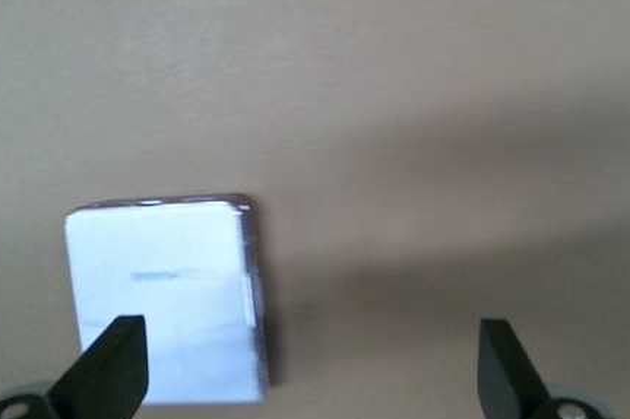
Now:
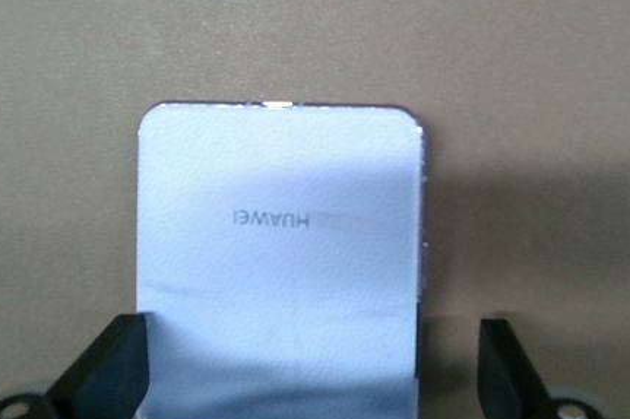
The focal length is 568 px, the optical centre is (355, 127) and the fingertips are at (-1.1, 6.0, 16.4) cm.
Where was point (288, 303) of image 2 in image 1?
[172, 326]
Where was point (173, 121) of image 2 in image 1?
[85, 221]
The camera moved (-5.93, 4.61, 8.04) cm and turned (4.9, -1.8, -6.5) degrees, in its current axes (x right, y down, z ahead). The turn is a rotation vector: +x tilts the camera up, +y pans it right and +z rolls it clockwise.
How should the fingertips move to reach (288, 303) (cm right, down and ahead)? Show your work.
Match in image 1: (172, 326)
Lens distortion: small
Corrected for the turn = (172, 326) rotated by (-4.9, 1.8, 6.5) degrees = (161, 358)
Disparity in x = 161 - 288 = -127 px
Pixels from centre = 161 - 355 = -194 px
Depth = (focal length * move right - pixels from centre * move ahead) / disparity = (568 * (-5.93) - (-194) * 8.04) / (-127) = (-3368.24 - (-1559.76)) / (-127) = -1808.48 / (-127) = 14.2 cm
Right of the camera = (x - centre x) * depth / focal length = (288 - 355) * 14.2 / 568 = -1.7 cm
Down from the camera = (y - centre y) * depth / focal length = (303 - 127) * 14.2 / 568 = 4.4 cm
From the fingertips = (right, down, depth) - fingertips = (-1.7, 4.4, 14.2) - (-1.1, 6.0, 16.4) = (-0.6, -1.6, -2.2) cm
Would closing now pinch that exact spot? maybe
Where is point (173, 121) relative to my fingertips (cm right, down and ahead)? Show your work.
Match in image 1: (85, 221)
Lens distortion: small
Corrected for the turn = (85, 221) rotated by (-4.9, 1.8, 6.5) degrees = (91, 239)
Disparity in y = 239 - 121 = 118 px
Pixels from centre = 239 - 127 = 112 px
Depth = (focal length * move down - pixels from centre * move ahead) / disparity = (568 * 4.61 - 112 * 8.04) / 118 = (2618.48 - 900.48) / 118 = 1718 / 118 = 14.6 cm
Right of the camera = (x - centre x) * depth / focal length = (173 - 355) * 14.6 / 568 = -4.7 cm
Down from the camera = (y - centre y) * depth / focal length = (121 - 127) * 14.6 / 568 = -0.2 cm
From the fingertips = (right, down, depth) - fingertips = (-4.7, -0.2, 14.6) - (-1.1, 6.0, 16.4) = (-3.6, -6.2, -1.8) cm
Would closing now pinch that exact spot? no
